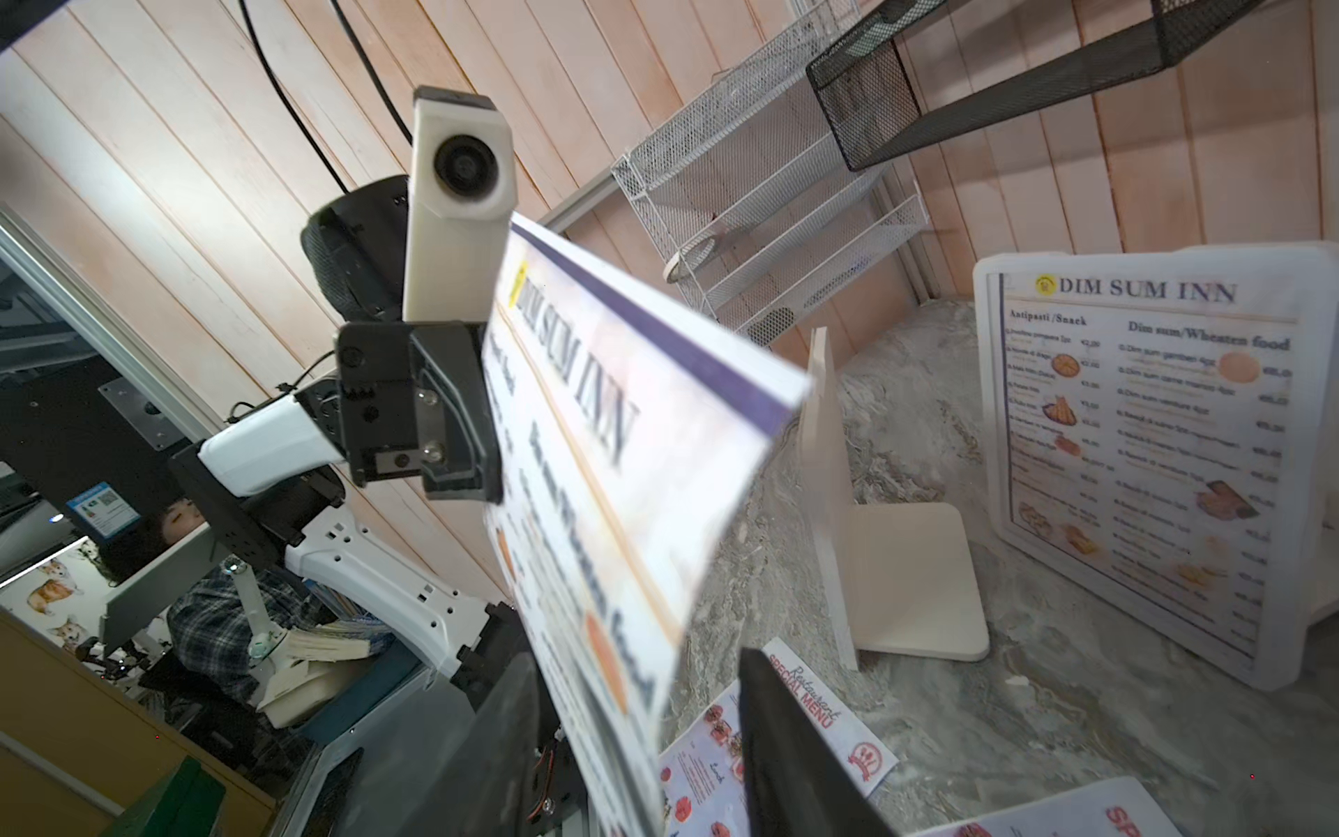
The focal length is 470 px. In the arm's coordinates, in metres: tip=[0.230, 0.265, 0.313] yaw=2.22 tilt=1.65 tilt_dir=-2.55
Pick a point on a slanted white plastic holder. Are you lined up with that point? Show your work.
Slanted white plastic holder: at (895, 559)
Going straight down, the gripper lands: below the picture
Error right in the picture ≈ 0.087 m
Error up in the picture ≈ 0.290 m
Picture right, in the arm's axes = (cos(yaw), sin(yaw)) = (cos(2.22), sin(2.22)) = (-0.605, 0.797)
Picture up, in the arm's axes = (-sin(yaw), cos(yaw)) = (-0.797, -0.605)
Move = error right * picture right + error up * picture up = 0.087 * (-0.605, 0.797) + 0.290 * (-0.797, -0.605) = (-0.284, -0.106) m
Target = tip + move = (0.230, 0.265) + (-0.284, -0.106) = (-0.054, 0.159) m
Length of the move = sqrt((-0.284)^2 + (-0.106)^2) = 0.303 m
Lined up (within 0.02 m)? 0.303 >= 0.02, so no
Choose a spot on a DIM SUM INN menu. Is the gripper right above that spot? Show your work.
DIM SUM INN menu: at (1155, 364)
Going straight down, the gripper lands: below the picture
Error right in the picture ≈ 0.234 m
Error up in the picture ≈ 0.170 m
Picture right, in the arm's axes = (cos(yaw), sin(yaw)) = (cos(2.22), sin(2.22)) = (-0.605, 0.797)
Picture up, in the arm's axes = (-sin(yaw), cos(yaw)) = (-0.797, -0.605)
Move = error right * picture right + error up * picture up = 0.234 * (-0.605, 0.797) + 0.170 * (-0.797, -0.605) = (-0.277, 0.084) m
Target = tip + move = (0.230, 0.265) + (-0.277, 0.084) = (-0.047, 0.349) m
Length of the move = sqrt((-0.277)^2 + 0.084^2) = 0.289 m
Lined up (within 0.02 m)? 0.289 >= 0.02, so no
